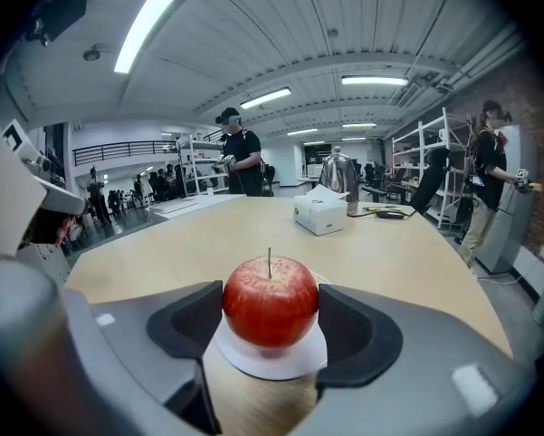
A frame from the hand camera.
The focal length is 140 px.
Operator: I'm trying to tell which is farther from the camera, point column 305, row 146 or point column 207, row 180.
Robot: Point column 305, row 146
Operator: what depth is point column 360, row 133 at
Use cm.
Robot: 415 centimetres
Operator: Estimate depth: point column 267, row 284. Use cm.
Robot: 8 centimetres
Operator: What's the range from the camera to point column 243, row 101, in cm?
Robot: 273 centimetres
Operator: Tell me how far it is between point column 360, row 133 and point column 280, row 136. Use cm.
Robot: 310 centimetres
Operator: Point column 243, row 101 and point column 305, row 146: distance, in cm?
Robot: 292 centimetres
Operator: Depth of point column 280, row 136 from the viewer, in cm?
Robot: 475 centimetres
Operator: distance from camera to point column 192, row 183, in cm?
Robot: 321 centimetres
